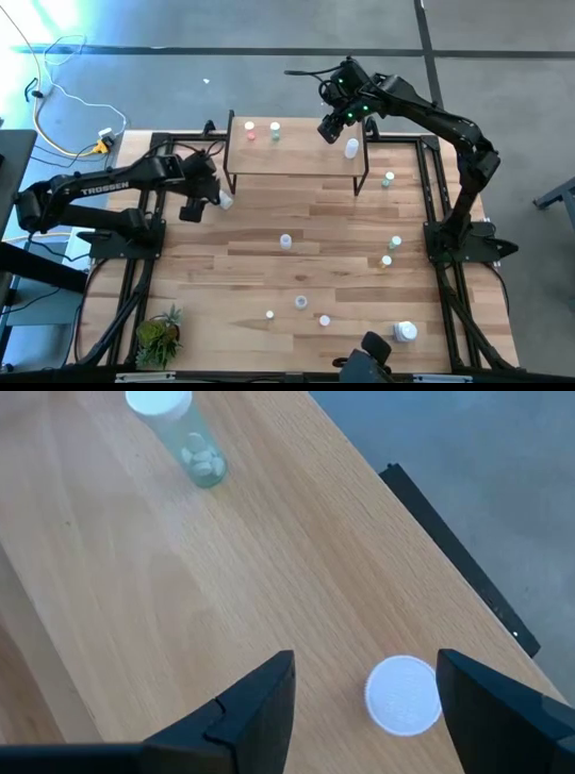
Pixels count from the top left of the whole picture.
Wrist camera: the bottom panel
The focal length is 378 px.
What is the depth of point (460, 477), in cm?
126.0
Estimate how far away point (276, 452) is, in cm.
22.1
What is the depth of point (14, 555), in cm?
20.9
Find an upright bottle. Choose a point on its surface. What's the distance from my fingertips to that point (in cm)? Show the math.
Where the fingertips would meet: pixel (373, 664), depth: about 10.9 cm
Upright bottle: pixel (403, 697), depth: about 12.6 cm
Ahead = object depth - fingertip depth = 12.6 - 10.9 = 1.7 cm
Right of the fingertips: about 1.2 cm
Down from the fingertips: about 1.4 cm
Distance = sqrt(ahead^2 + right^2 + down^2) = sqrt(1.7^2 + 1.2^2 + 1.4^2) = 2.5 cm
